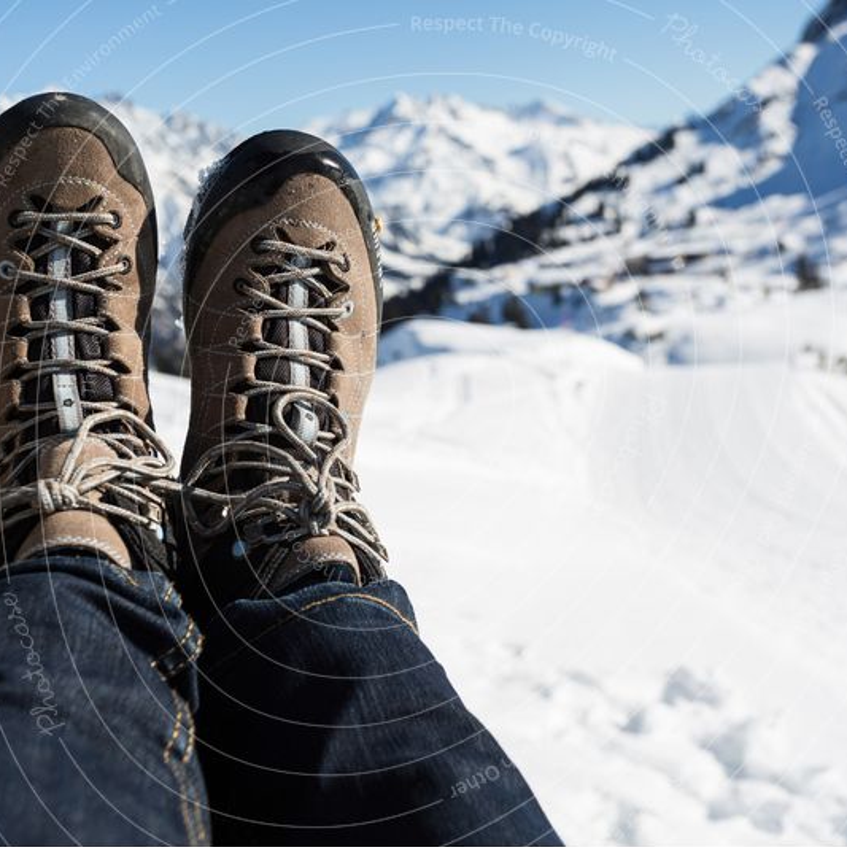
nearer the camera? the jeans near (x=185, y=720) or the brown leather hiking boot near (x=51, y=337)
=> the jeans
